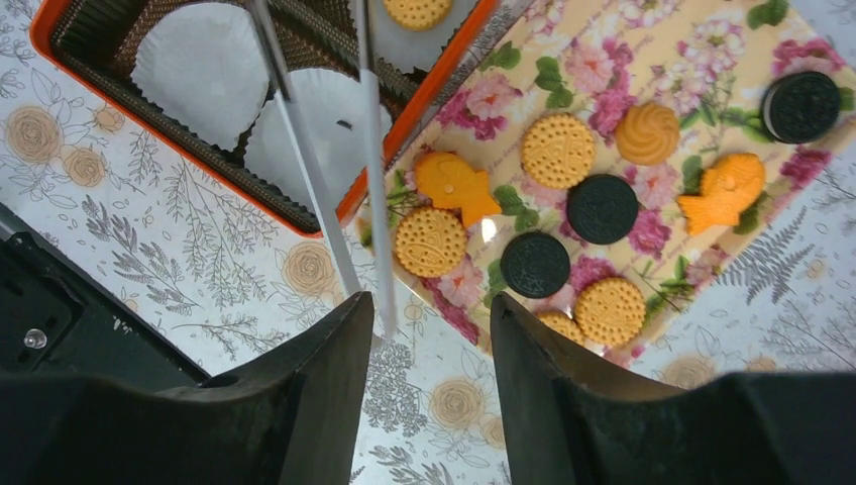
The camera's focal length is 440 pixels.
Left or right of the claw is the floral tray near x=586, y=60?
[A] right [B] left
Answer: A
Lateral offset, tool tip to the patterned cloth near x=221, y=278?
[A] right by 15.2 centimeters [B] left by 15.2 centimeters
Answer: B
In order to align with the black cookie near x=536, y=262, should the arm translate left or right?
[A] right [B] left
Answer: A
What is the remaining forward travel for the fingers to reach the black cookie near x=536, y=262?
[A] 9.9 centimeters [B] 6.8 centimeters
Answer: A
Forward gap along the gripper's pointing direction between gripper tips and the floral tray?
[A] 19.9 centimeters [B] 31.9 centimeters
Answer: A
